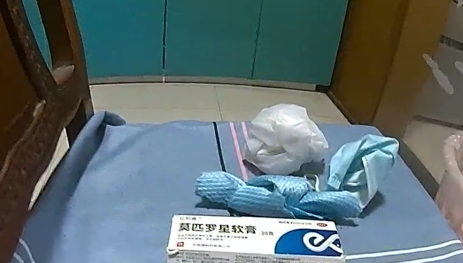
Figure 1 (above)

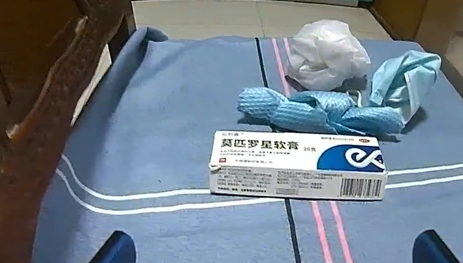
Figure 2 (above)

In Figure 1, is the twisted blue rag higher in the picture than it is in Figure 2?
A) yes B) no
B
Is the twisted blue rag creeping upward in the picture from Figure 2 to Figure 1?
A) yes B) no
B
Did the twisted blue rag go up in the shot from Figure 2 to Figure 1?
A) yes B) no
B
